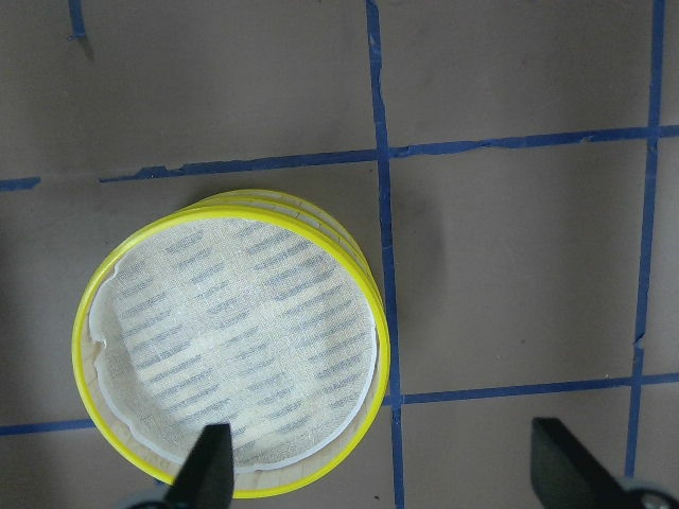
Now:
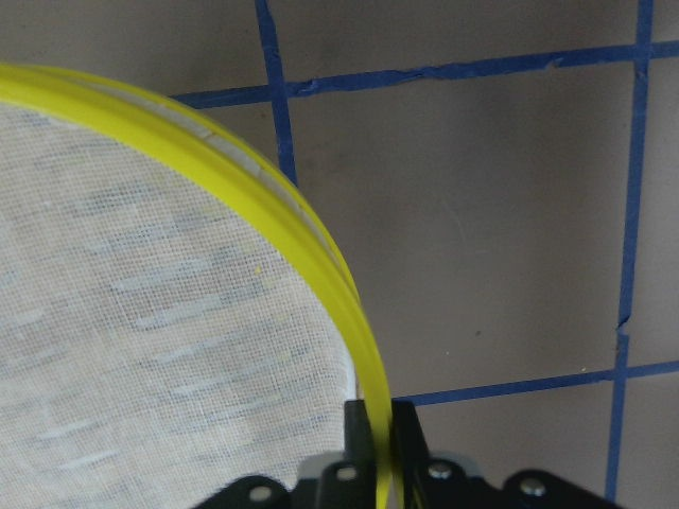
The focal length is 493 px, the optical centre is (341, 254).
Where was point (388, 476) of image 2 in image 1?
moved
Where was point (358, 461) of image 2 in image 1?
on the gripper
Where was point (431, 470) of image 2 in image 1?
on the gripper
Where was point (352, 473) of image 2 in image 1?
on the gripper
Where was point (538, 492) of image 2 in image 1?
on the gripper
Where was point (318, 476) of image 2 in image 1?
on the gripper
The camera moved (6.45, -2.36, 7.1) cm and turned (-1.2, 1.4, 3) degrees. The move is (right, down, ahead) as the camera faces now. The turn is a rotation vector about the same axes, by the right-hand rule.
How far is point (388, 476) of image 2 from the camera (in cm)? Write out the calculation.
Same point in image 1: it moved, so can't triangulate
Estimated depth ≈ 14.5 cm
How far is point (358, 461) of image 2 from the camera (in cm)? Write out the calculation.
Same point in image 1: it moves with the camera, so can't triangulate
Estimated depth ≈ 11.9 cm
